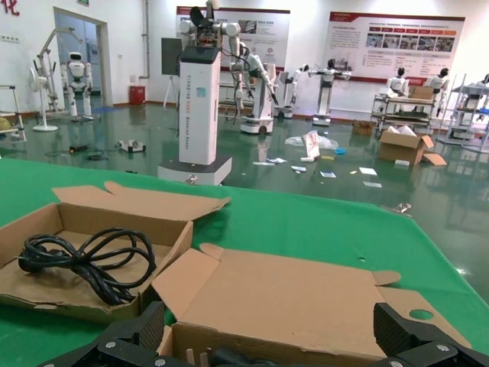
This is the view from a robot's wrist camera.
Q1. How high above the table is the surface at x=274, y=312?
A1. about 4 cm

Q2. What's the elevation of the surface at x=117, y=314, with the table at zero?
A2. about 3 cm

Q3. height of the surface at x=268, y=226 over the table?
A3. about 0 cm

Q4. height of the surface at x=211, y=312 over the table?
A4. about 5 cm

